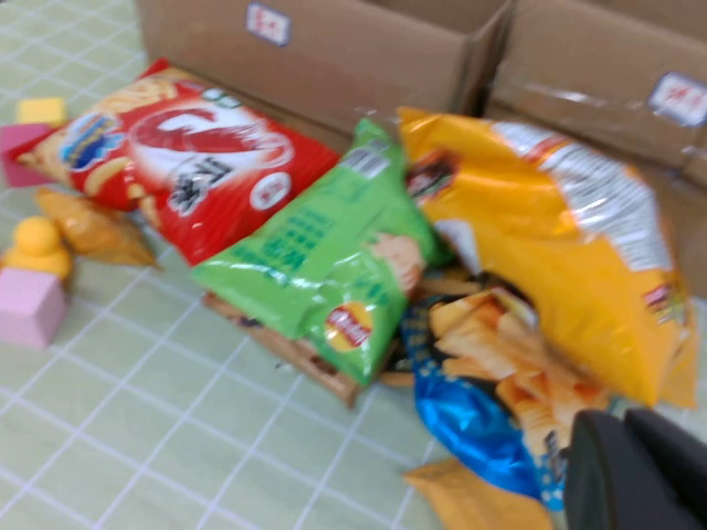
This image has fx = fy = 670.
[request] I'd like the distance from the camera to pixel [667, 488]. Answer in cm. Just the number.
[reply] 8.9
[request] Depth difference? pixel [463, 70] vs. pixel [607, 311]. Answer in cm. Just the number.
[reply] 15.0
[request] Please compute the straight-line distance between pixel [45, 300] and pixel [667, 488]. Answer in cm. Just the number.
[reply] 40.3
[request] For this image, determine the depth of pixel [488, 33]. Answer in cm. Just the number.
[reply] 48.2
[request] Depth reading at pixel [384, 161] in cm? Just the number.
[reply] 47.2
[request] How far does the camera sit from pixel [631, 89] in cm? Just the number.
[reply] 44.1
